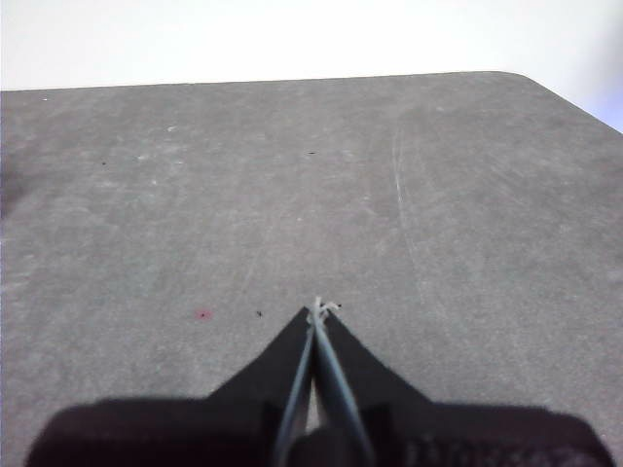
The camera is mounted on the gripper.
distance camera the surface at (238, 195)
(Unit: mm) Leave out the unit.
417

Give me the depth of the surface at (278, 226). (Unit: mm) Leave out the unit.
375

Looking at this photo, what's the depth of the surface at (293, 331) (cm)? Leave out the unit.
11.0

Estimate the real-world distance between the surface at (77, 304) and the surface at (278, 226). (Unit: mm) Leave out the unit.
159

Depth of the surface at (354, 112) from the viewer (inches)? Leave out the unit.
23.5

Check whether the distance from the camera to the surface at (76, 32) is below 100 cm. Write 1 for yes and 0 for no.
1

